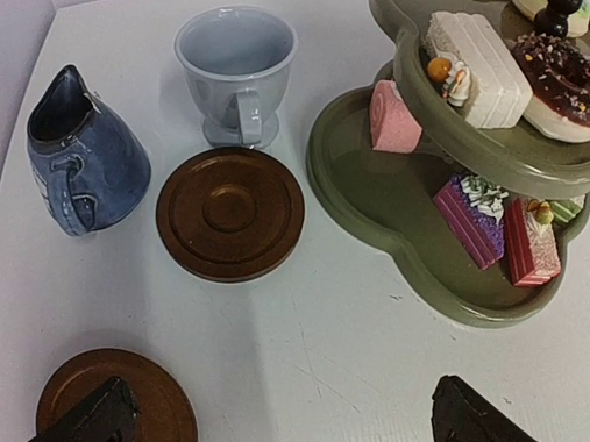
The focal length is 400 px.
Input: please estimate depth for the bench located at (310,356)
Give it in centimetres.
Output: 25 centimetres
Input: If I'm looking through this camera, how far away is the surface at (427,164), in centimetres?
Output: 33 centimetres
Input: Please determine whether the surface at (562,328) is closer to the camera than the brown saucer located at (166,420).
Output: no
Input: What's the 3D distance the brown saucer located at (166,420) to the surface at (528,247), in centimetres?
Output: 28 centimetres
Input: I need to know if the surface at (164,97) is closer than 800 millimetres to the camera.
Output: yes
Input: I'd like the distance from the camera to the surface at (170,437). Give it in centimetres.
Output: 21 centimetres
